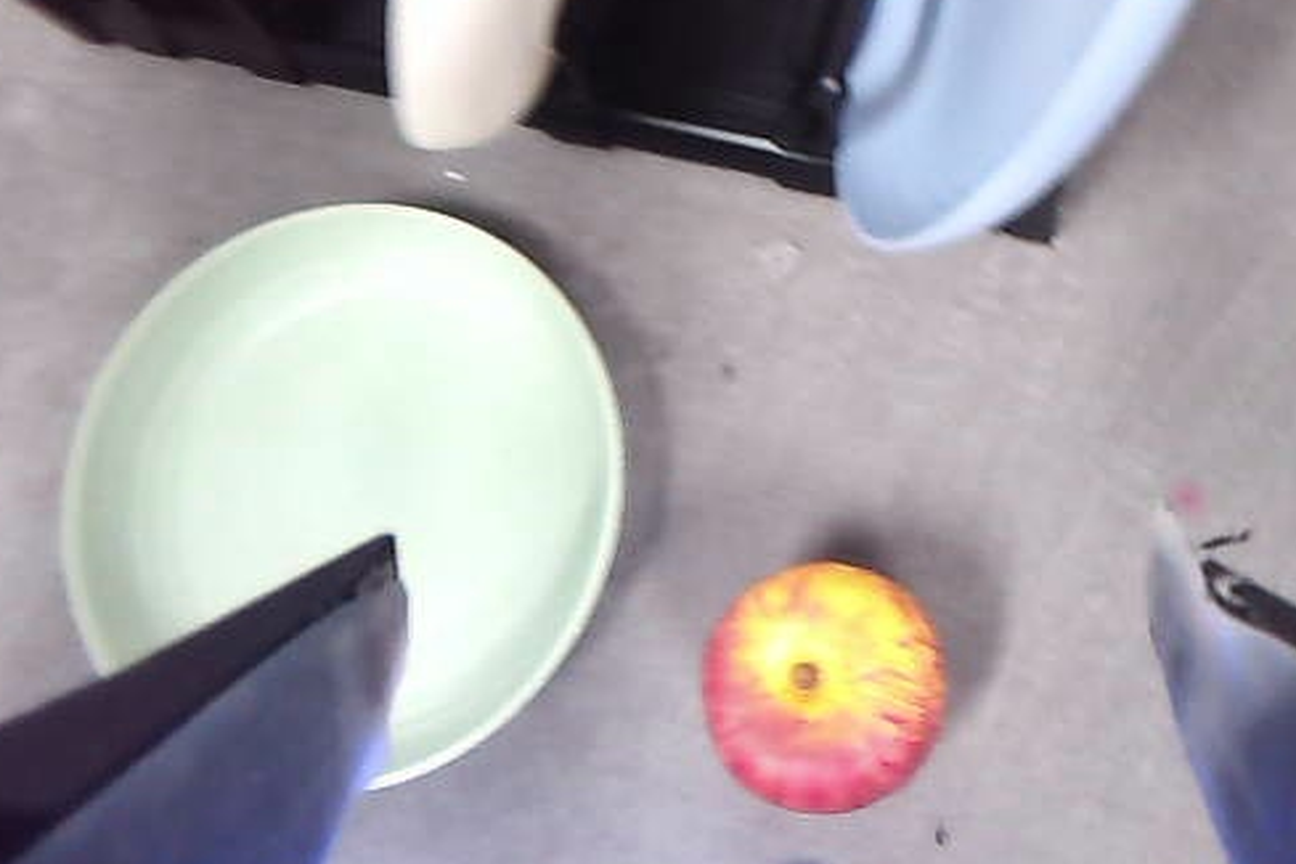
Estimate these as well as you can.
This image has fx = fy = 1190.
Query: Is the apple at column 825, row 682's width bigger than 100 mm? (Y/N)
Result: N.
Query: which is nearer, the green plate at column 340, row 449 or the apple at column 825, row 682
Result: apple
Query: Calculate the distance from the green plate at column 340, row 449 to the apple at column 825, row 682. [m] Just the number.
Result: 0.207
